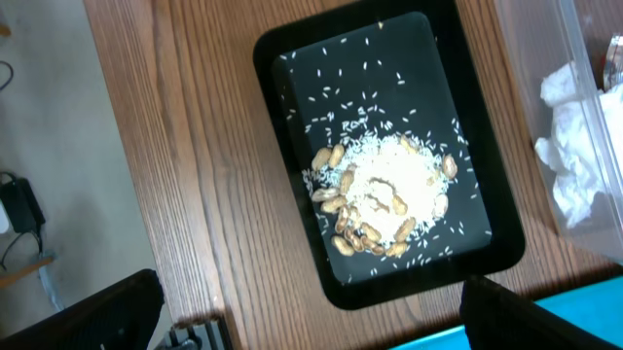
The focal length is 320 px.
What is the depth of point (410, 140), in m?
0.318
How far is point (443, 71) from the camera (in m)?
0.316
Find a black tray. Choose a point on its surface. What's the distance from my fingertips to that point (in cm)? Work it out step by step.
Where the fingertips would meet: at (309, 287), depth ≈ 9.5 cm
Black tray: at (490, 253), depth ≈ 31.5 cm
Forward = object depth - fingertip depth = 31.5 - 9.5 = 22.0 cm
Right of the fingertips ≈ 18.0 cm
Down from the fingertips ≈ 4.4 cm
Straight-line distance = √(forward² + right² + down²) = √(22.0² + 18.0² + 4.4²) = 28.8 cm
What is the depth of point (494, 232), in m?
0.317
